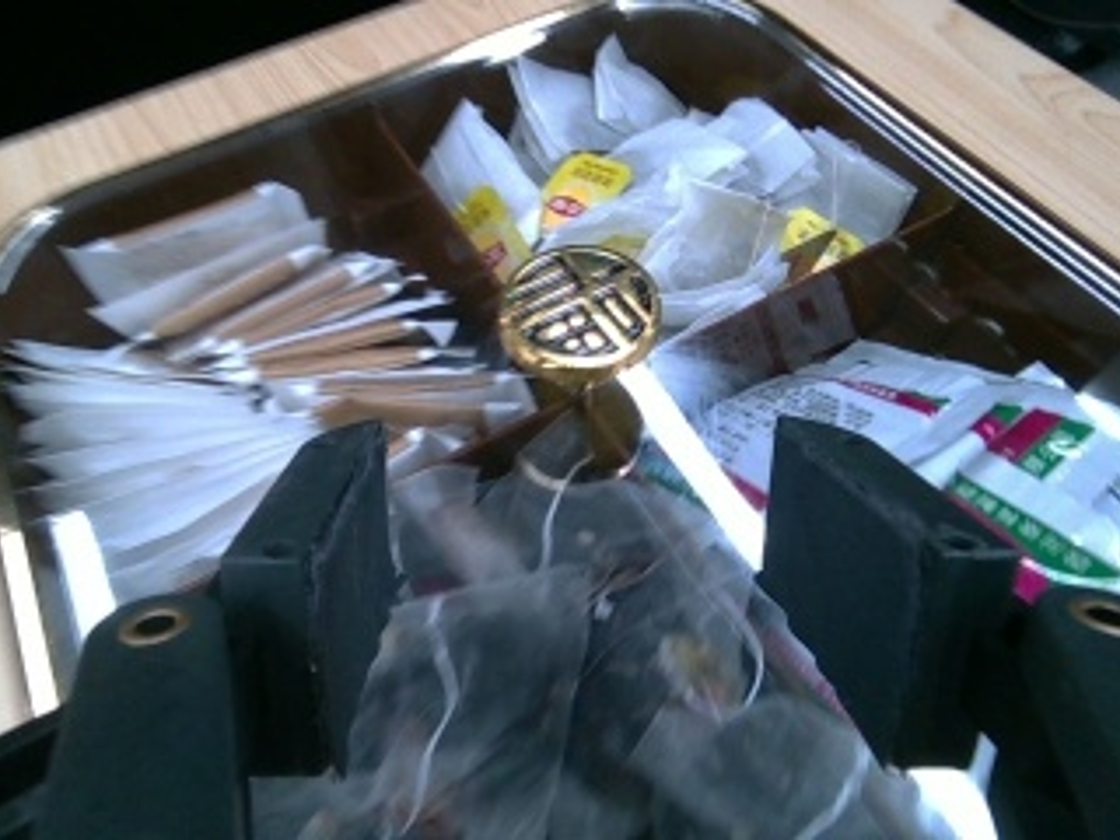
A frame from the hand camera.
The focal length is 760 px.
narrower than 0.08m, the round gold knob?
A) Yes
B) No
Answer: A
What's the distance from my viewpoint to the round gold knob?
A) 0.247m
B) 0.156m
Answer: B
